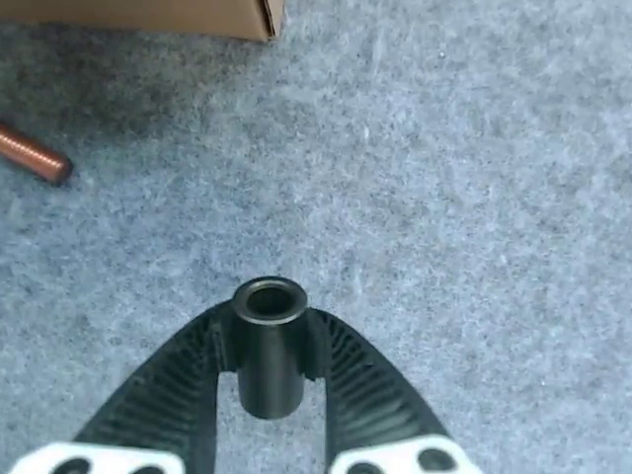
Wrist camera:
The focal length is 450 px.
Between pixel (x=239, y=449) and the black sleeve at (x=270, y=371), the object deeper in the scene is pixel (x=239, y=449).
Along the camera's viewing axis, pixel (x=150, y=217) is 15.5 centimeters out.
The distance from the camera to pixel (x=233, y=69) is 15.2 centimeters.
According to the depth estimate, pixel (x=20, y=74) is 15.3 centimeters from the camera.
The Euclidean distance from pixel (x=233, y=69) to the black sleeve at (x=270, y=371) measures 9.9 centimeters.
